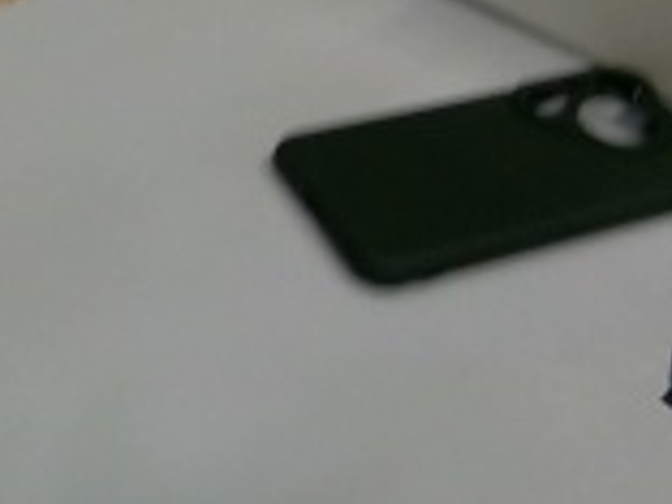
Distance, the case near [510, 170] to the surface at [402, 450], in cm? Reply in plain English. A string stretched from the case near [510, 170] to the surface at [402, 450] would measure 12.7 cm.
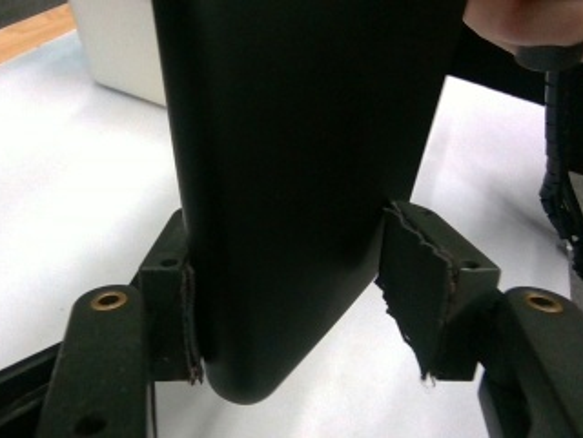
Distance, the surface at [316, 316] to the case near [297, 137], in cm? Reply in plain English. A string stretched from the surface at [316, 316] to the case near [297, 137] would measure 5.2 cm.
